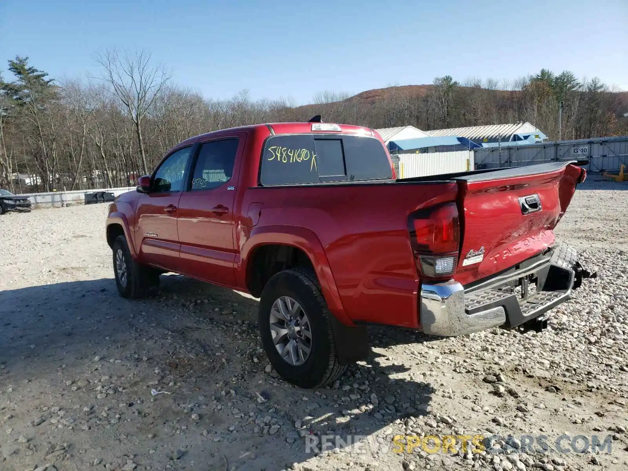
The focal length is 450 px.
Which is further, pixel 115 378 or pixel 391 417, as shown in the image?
pixel 115 378

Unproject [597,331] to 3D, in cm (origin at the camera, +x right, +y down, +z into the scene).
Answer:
(282, 96, 448)

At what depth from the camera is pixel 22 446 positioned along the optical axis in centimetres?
302

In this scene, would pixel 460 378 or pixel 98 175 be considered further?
pixel 98 175

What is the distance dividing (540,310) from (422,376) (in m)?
1.11

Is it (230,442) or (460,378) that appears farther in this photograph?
(460,378)

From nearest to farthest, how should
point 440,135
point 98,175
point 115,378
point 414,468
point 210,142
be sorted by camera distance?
1. point 414,468
2. point 115,378
3. point 210,142
4. point 98,175
5. point 440,135

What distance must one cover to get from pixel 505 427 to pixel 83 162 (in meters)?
53.5

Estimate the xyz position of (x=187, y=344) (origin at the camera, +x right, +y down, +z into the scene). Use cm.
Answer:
(-129, 112, 461)

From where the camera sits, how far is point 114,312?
580cm

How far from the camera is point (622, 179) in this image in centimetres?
2336

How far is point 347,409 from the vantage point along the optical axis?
10.8ft

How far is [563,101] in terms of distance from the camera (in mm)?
75375

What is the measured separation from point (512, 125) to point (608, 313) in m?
58.8

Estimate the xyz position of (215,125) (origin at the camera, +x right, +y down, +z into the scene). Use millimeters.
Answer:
(-10682, -12004, 48938)

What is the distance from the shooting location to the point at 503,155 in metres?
32.9

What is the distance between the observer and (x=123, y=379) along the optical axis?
3900 mm

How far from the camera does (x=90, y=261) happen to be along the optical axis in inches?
366

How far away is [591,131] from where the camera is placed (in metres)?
70.9

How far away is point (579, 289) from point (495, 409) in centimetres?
334

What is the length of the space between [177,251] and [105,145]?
4841 cm

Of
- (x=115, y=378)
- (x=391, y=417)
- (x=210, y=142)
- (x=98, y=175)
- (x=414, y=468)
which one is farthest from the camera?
(x=98, y=175)

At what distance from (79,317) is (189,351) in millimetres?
2084
